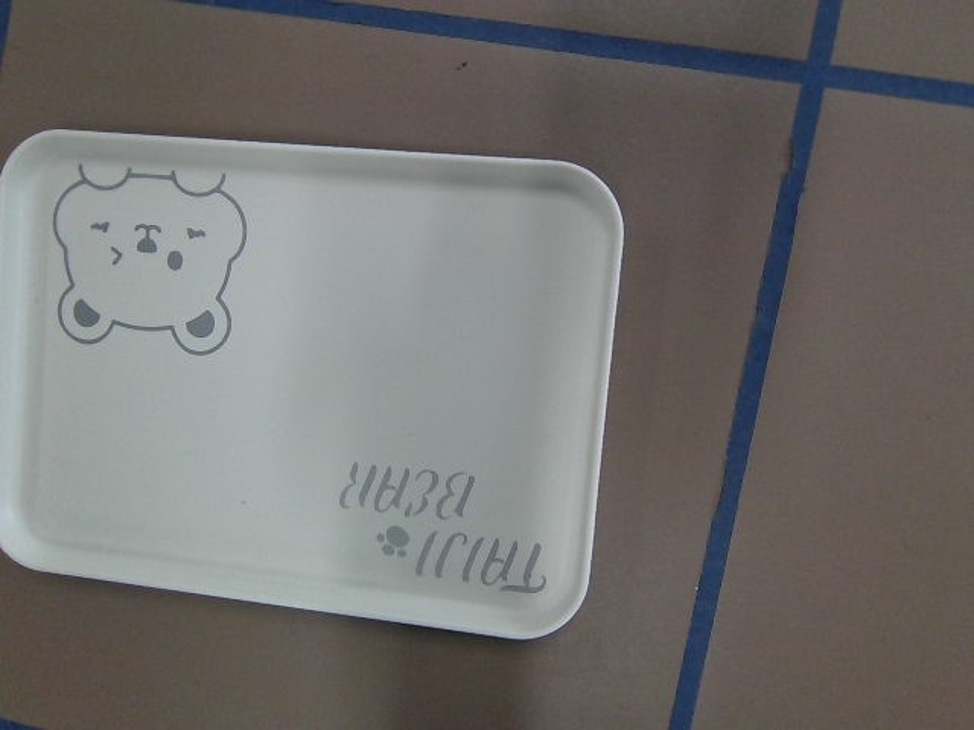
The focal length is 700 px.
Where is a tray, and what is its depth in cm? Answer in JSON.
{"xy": [306, 373], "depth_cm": 34.7}
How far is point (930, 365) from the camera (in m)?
0.315
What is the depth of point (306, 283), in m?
0.344
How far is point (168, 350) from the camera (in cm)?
35.4
